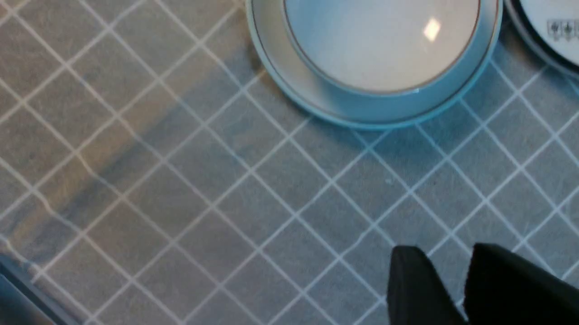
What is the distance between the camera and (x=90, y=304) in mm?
295

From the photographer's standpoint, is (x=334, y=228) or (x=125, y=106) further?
(x=334, y=228)

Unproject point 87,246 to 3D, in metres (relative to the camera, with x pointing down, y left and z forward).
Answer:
(0.054, 0.149, 0.292)

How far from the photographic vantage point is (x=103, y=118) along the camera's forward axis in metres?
0.287

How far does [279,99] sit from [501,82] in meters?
0.173

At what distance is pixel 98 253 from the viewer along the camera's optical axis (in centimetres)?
29.3

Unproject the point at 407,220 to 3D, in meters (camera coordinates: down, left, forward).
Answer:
(0.039, -0.086, 0.319)

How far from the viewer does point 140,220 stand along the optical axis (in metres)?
0.295

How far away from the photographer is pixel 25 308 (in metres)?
0.288

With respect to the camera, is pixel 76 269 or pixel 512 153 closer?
pixel 76 269

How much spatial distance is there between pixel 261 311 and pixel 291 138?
0.435ft

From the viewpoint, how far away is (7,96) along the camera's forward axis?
27.8 cm

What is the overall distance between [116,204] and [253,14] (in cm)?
16.4

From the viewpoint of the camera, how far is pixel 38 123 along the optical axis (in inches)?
11.11

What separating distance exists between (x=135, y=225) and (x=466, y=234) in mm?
252

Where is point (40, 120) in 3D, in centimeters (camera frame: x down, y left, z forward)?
(-3.4, 17.6, 28.2)

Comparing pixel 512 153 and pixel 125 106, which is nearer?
pixel 125 106

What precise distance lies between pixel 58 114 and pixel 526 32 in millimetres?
337

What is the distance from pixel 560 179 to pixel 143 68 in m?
0.332

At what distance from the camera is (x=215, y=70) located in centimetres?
29.3

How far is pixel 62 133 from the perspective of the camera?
0.934 feet
